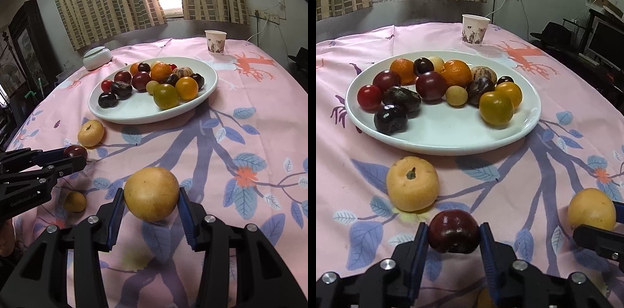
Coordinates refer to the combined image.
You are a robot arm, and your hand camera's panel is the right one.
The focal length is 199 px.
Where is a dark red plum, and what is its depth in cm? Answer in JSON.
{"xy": [453, 231], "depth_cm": 11.1}
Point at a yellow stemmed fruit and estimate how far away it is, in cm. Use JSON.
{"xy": [412, 183], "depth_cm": 14.9}
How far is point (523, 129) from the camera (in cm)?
19.9
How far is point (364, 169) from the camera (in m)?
0.181
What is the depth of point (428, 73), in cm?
22.6
